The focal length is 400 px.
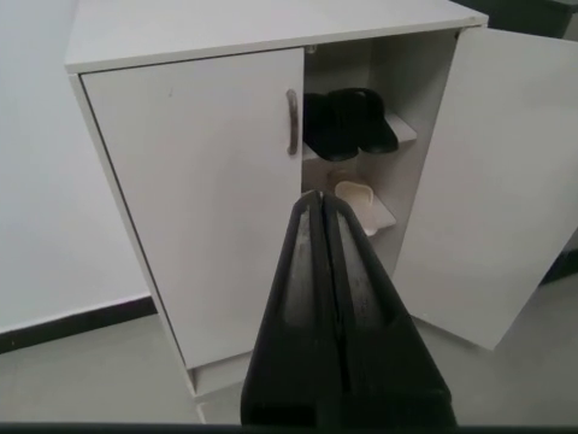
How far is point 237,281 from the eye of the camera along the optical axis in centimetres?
70.4

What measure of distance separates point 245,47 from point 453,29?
12.77 inches

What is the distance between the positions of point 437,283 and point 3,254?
944 millimetres

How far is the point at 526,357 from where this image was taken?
1.06 metres

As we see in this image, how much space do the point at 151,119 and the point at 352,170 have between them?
0.63 meters

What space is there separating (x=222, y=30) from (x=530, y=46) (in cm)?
39.7

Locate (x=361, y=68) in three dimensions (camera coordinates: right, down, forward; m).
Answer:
(0.155, -0.319, 0.849)

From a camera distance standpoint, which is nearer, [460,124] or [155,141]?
[155,141]

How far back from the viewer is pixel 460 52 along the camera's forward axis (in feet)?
1.84

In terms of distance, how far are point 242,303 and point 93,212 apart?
0.39 meters

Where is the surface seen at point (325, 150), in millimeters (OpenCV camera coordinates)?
(60, -111, 660)

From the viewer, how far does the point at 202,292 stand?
0.69 metres

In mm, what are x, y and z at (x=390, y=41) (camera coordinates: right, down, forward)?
(192, -331, 747)

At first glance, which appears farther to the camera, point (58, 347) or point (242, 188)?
point (58, 347)

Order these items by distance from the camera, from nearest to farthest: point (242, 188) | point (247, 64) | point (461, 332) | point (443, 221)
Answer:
1. point (247, 64)
2. point (242, 188)
3. point (443, 221)
4. point (461, 332)

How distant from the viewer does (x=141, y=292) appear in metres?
1.05

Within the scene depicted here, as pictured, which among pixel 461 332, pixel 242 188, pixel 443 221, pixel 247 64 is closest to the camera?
pixel 247 64

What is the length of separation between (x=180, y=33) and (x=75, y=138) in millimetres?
411

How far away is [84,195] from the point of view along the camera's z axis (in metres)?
0.83

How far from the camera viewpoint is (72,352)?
102.6 cm

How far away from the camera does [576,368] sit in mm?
1048

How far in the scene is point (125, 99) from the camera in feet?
1.42

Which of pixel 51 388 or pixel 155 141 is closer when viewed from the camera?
pixel 155 141
